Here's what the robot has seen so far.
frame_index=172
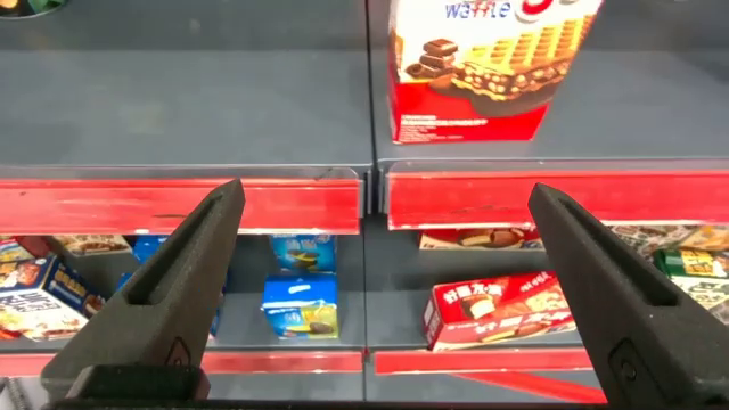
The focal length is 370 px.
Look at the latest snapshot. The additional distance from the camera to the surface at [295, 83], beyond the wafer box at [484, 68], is 9.1 cm.
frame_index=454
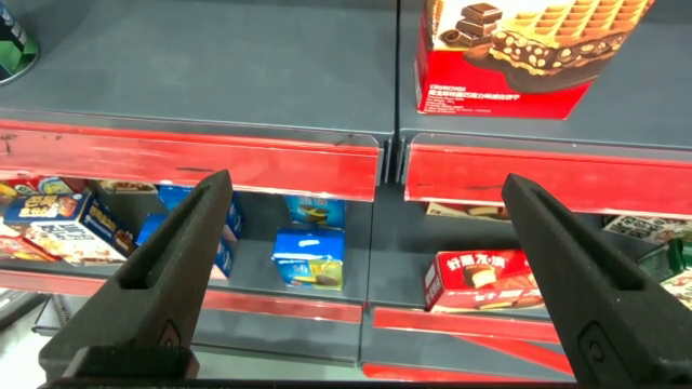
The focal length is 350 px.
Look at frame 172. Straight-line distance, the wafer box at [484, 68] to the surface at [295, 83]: 15.4 cm.
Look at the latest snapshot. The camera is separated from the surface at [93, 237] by 50.8 cm.
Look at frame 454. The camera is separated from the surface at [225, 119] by 23.9 cm.
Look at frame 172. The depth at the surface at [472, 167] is 24.5 cm.
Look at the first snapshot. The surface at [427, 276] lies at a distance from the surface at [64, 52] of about 53.6 cm.
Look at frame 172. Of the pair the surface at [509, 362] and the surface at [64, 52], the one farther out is the surface at [509, 362].
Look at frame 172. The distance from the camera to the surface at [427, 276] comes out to 61.8 cm.
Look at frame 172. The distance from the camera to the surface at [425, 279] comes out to 61.5 cm.
